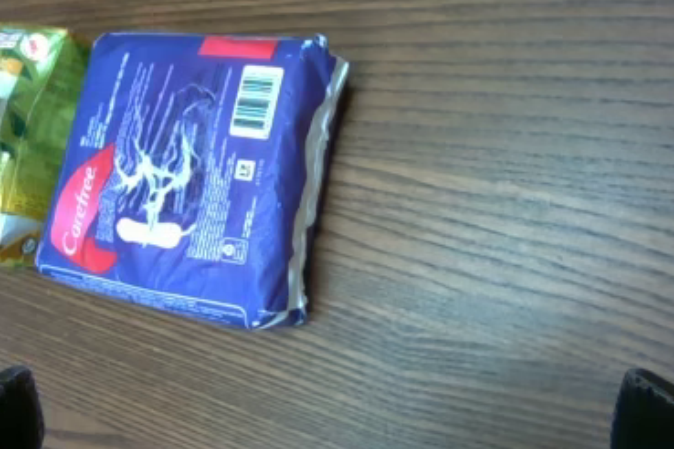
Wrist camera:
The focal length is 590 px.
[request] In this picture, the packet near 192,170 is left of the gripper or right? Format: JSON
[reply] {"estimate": "left"}
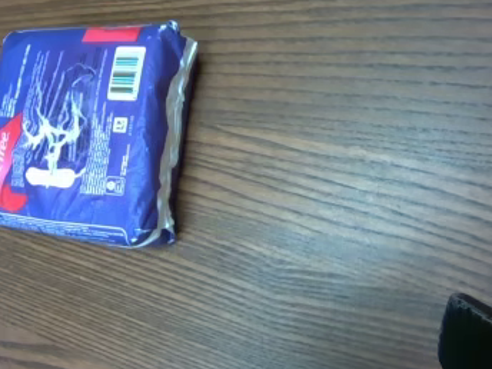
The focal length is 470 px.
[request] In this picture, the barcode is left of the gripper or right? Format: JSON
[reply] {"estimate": "left"}
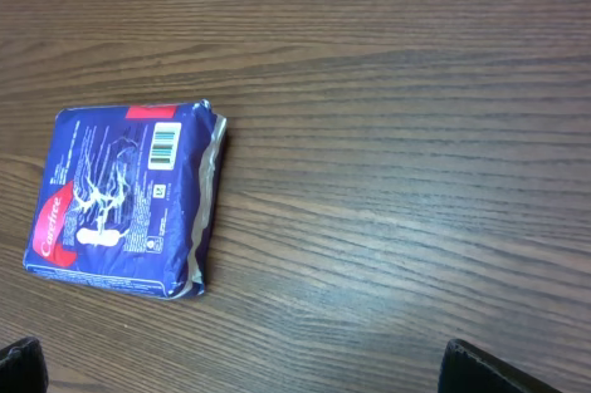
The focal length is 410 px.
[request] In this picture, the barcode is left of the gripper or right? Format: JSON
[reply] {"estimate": "left"}
